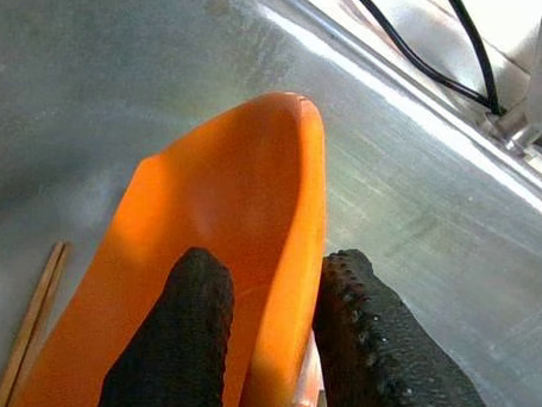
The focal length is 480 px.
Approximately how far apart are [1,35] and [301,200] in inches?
6.08

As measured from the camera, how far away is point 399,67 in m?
0.35

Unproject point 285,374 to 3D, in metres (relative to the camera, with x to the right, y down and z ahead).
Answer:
(0.002, 0.026, 0.071)

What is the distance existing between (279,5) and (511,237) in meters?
0.21

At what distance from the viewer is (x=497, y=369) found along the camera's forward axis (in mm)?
352

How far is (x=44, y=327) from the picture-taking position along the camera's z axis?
259mm

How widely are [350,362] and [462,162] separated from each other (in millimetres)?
264

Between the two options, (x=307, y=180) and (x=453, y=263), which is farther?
(x=453, y=263)

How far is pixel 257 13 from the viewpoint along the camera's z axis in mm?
289

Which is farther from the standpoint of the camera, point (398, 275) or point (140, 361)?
point (398, 275)

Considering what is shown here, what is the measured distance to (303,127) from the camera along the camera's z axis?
11.0cm

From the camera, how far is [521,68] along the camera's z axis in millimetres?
377

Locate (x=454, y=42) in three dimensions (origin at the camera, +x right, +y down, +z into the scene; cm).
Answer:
(13.8, -12.2, 37.2)

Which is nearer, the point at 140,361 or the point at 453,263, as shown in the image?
the point at 140,361

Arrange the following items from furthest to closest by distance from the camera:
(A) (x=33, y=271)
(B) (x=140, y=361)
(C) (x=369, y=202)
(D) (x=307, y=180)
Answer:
(C) (x=369, y=202) → (A) (x=33, y=271) → (D) (x=307, y=180) → (B) (x=140, y=361)

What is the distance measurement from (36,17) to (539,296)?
0.34 metres

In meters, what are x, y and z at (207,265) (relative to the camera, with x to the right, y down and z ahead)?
(-0.012, 0.011, 0.085)

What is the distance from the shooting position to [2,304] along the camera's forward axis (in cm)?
24.5

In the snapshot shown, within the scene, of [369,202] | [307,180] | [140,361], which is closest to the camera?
[140,361]

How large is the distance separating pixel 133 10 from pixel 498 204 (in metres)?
0.25

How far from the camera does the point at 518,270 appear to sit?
322mm

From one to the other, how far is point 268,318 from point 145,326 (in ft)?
0.06

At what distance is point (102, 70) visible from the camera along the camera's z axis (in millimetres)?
247
